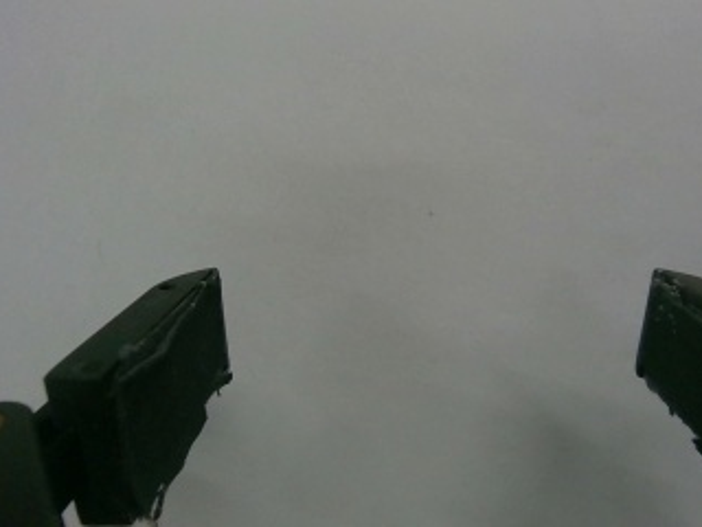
more distant: the spot at pixel (431, 108) or the spot at pixel (9, 359): the spot at pixel (431, 108)
farther from camera (the spot at pixel (529, 128) vs the spot at pixel (481, 389)): the spot at pixel (529, 128)
the spot at pixel (126, 80) distance to camera: 8 inches
the spot at pixel (578, 218) distance from lens: 6 inches
